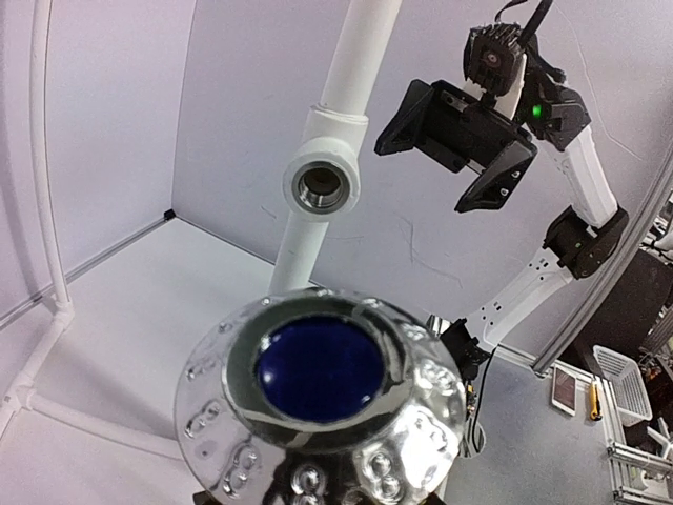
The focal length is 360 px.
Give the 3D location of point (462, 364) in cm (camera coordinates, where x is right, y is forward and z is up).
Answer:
(22.3, 54.2, -19.6)

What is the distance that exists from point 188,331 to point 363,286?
405 mm

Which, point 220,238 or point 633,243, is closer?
point 633,243

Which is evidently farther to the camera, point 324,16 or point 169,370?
point 324,16

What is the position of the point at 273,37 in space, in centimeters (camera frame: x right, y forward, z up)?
(-11.0, 65.1, 43.1)

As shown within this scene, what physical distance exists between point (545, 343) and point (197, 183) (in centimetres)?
95.7

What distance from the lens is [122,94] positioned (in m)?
0.613

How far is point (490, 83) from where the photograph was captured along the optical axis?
24.0 cm

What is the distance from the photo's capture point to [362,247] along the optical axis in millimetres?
789

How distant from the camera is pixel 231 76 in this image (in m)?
0.721

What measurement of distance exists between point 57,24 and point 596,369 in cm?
154.5

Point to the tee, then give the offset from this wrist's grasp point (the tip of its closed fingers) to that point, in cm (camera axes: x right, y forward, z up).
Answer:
[321, 187], offset (-0.3, 8.7, 8.1)

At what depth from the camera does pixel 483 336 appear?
0.513 metres

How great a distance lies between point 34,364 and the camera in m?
0.421

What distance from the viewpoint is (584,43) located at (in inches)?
17.47

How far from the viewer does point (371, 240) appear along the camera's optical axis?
0.772 meters

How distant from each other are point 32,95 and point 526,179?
2.608ft

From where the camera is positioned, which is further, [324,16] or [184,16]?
[184,16]
